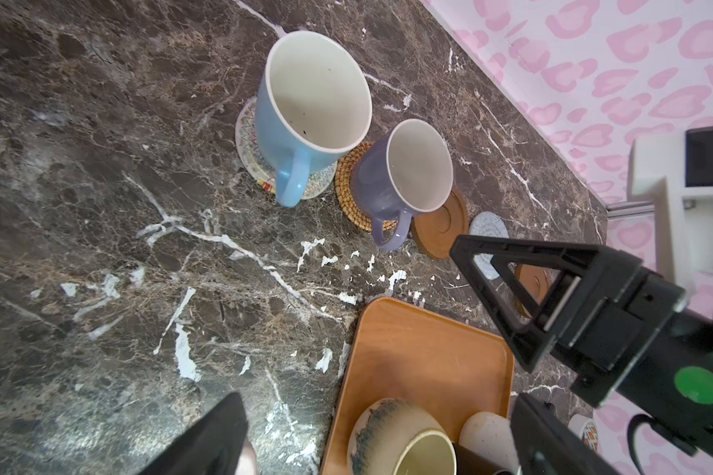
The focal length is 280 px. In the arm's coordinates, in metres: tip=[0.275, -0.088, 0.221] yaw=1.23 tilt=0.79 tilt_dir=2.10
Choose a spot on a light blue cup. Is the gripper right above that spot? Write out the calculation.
Light blue cup: at (337, 111)
Going straight down, the gripper lands at: (251, 326)
Gap right in the picture ~ 0.052 m
Gap up in the picture ~ 0.185 m
Picture right, in the arm's axes = (cos(yaw), sin(yaw)) = (cos(1.23), sin(1.23)) = (0.334, 0.942)
Picture up, in the arm's axes = (-sin(yaw), cos(yaw)) = (-0.942, 0.334)
Move = gap right * picture right + gap up * picture up = 0.052 * (0.334, 0.942) + 0.185 * (-0.942, 0.334) = (-0.157, 0.111) m
New position = tip + move = (0.275, -0.088) + (-0.157, 0.111) = (0.118, 0.023) m
Distance to move = sqrt((-0.157)**2 + 0.111**2) = 0.192 m
Lined up (within 0.02 m)? 0.192 >= 0.02, so no
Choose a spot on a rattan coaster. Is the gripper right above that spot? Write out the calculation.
Rattan coaster: at (359, 219)
Going straight down, the gripper lands at: (251, 326)
Gap right in the picture ~ 0.115 m
Gap up in the picture ~ 0.111 m
Picture right, in the arm's axes = (cos(yaw), sin(yaw)) = (cos(1.23), sin(1.23)) = (0.334, 0.942)
Picture up, in the arm's axes = (-sin(yaw), cos(yaw)) = (-0.942, 0.334)
Move = gap right * picture right + gap up * picture up = 0.115 * (0.334, 0.942) + 0.111 * (-0.942, 0.334) = (-0.066, 0.145) m
New position = tip + move = (0.275, -0.088) + (-0.066, 0.145) = (0.209, 0.057) m
Distance to move = sqrt((-0.066)**2 + 0.145**2) = 0.159 m
Lined up (within 0.02 m)? 0.159 >= 0.02, so no
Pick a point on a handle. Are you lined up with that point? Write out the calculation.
Handle: at (290, 179)
Going straight down, the gripper lands at: (251, 326)
Gap right in the picture ~ 0.003 m
Gap up in the picture ~ 0.108 m
Picture right, in the arm's axes = (cos(yaw), sin(yaw)) = (cos(1.23), sin(1.23)) = (0.334, 0.942)
Picture up, in the arm's axes = (-sin(yaw), cos(yaw)) = (-0.942, 0.334)
Move = gap right * picture right + gap up * picture up = 0.003 * (0.334, 0.942) + 0.108 * (-0.942, 0.334) = (-0.101, 0.039) m
New position = tip + move = (0.275, -0.088) + (-0.101, 0.039) = (0.174, -0.049) m
Distance to move = sqrt((-0.101)**2 + 0.039**2) = 0.108 m
Lined up (within 0.02 m)? 0.108 >= 0.02, so no
